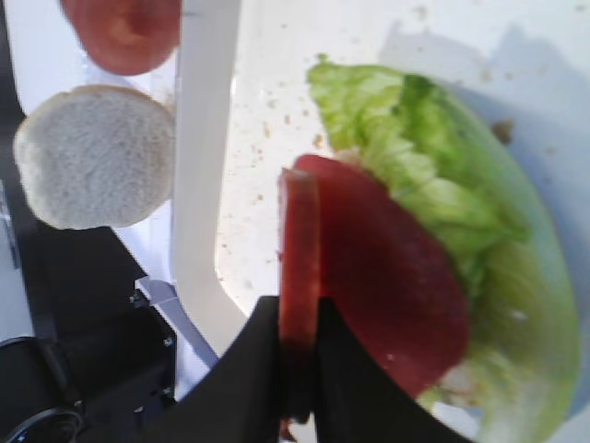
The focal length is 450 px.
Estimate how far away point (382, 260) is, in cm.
11.2
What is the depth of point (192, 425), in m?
0.07
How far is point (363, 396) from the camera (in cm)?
7.4
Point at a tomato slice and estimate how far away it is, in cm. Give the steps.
Location: (388, 277)
Endpoints: (333, 298), (421, 227)
Size in the image = √((421 − 333)² + (298 − 227)²) = 113 px
Physical size ≈ 2.9 cm
Distance = focal length × physical size ÷ size in the image = 450 × 2.9 ÷ 113 = 11.5 cm
